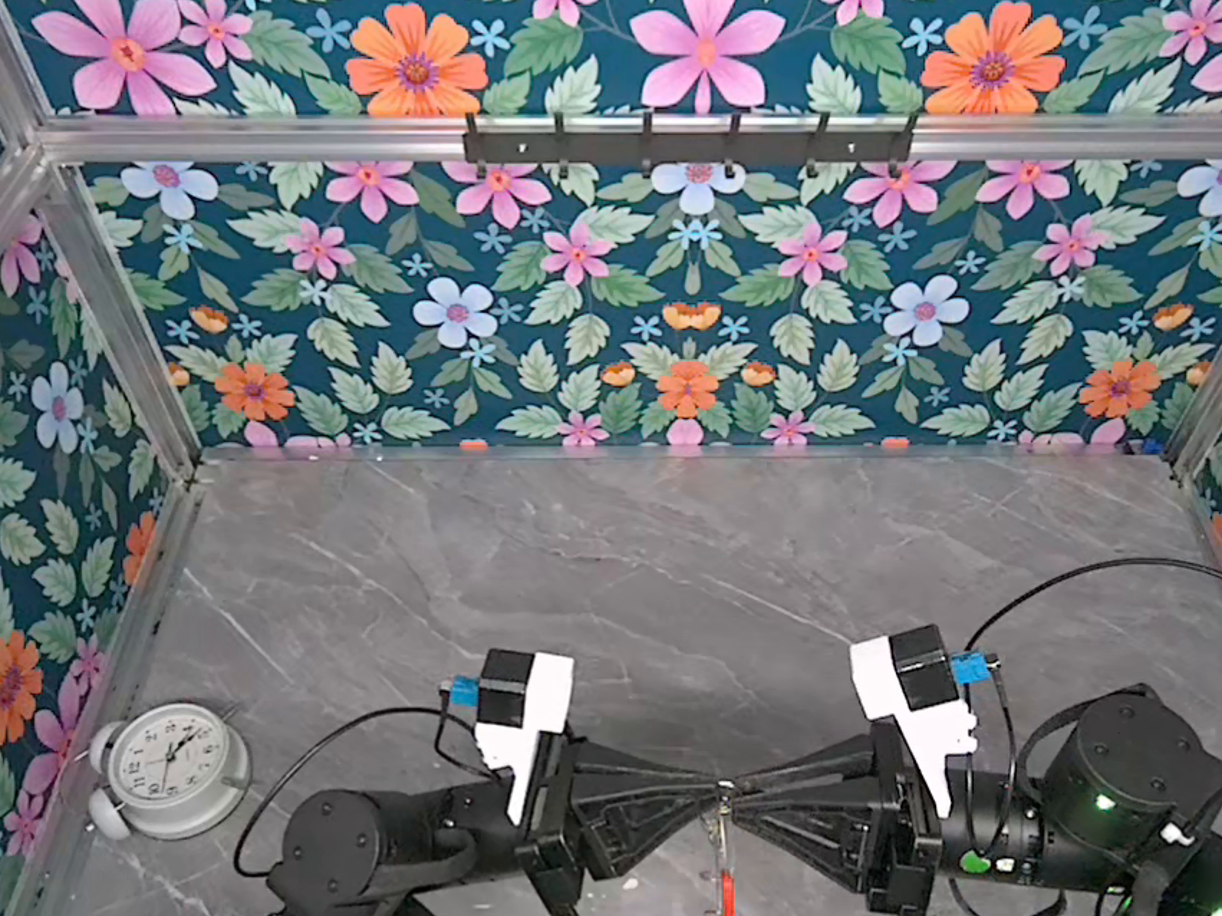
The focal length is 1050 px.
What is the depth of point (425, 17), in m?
0.878
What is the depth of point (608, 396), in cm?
121.2
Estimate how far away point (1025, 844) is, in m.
0.544
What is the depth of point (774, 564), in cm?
112.6
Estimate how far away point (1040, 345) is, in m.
1.162
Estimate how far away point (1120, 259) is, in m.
1.066
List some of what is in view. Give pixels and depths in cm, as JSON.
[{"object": "white alarm clock", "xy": [161, 771], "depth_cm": 92.7}]
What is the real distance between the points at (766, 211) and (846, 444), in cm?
33.4
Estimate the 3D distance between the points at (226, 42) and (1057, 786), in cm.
86.5
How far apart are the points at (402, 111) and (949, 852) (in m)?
0.774
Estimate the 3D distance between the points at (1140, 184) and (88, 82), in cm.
97.0
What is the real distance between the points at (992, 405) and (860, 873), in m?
0.815
